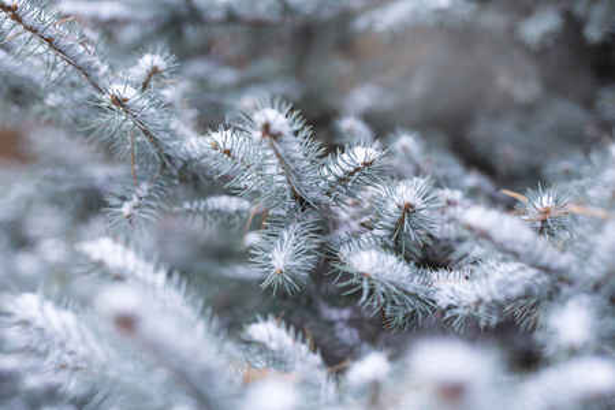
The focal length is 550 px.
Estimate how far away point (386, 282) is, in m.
0.34
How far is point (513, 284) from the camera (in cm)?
32.3
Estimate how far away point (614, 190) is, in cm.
29.3
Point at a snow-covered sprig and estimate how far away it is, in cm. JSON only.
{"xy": [148, 280], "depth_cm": 31.6}
